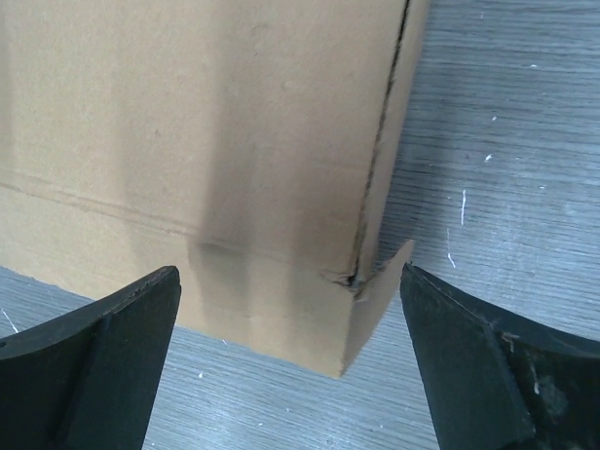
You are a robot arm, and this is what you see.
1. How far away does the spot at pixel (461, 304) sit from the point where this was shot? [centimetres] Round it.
roughly 10 cm
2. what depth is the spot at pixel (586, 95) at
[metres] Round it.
roughly 0.16 m
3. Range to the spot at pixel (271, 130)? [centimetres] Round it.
roughly 14 cm
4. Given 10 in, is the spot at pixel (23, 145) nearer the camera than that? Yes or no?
yes
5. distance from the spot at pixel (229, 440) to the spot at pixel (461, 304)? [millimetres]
roughly 214 mm
